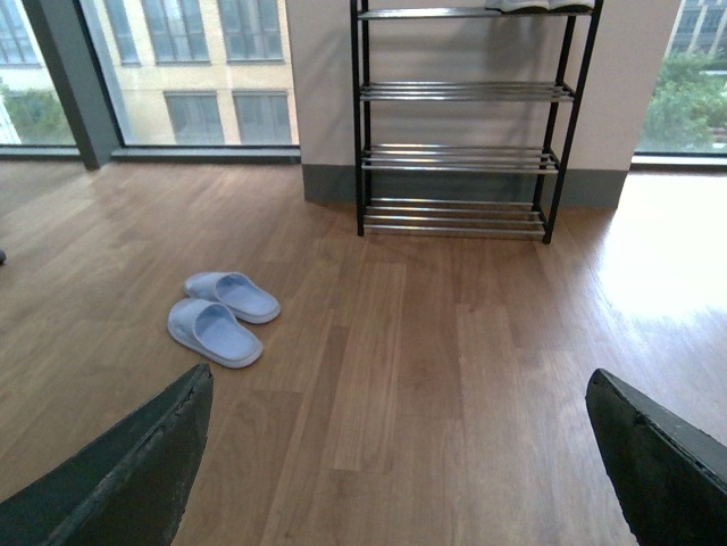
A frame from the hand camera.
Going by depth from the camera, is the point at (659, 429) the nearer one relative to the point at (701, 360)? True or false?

True

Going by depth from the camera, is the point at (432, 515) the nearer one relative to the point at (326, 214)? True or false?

True

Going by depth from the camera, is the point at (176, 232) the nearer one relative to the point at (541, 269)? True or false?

False

